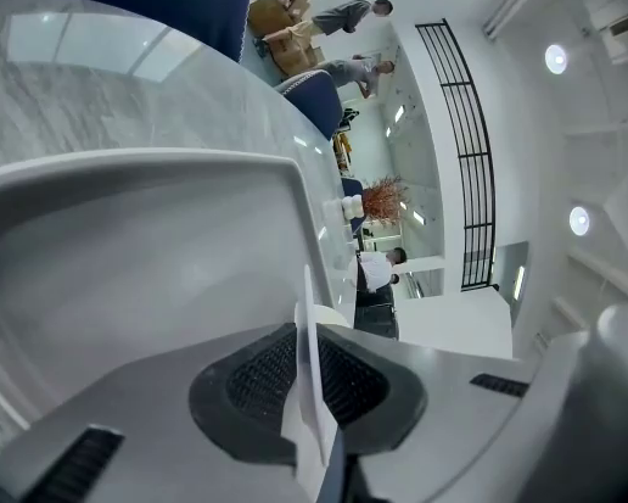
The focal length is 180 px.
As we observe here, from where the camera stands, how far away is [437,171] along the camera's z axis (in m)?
3.037

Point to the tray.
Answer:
[128, 247]

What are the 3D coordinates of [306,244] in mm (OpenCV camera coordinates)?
(-10, -9, 237)

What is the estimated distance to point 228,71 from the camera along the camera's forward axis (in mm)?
126

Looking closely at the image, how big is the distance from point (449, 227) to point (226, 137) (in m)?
4.266

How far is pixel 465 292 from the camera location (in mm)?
3334

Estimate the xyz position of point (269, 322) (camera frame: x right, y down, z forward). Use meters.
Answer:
(-0.036, 0.059, 0.148)

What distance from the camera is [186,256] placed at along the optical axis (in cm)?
8.4

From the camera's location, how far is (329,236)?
407 mm

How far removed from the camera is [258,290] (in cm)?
14.0

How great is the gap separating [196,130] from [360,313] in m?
3.352

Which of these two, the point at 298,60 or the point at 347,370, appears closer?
the point at 347,370

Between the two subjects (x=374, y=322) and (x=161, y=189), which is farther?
(x=374, y=322)

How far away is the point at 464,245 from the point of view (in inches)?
130.20

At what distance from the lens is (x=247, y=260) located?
13.1cm

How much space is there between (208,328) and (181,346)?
1.9 centimetres

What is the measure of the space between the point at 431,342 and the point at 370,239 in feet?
10.201

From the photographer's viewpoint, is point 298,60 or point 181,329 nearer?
point 181,329
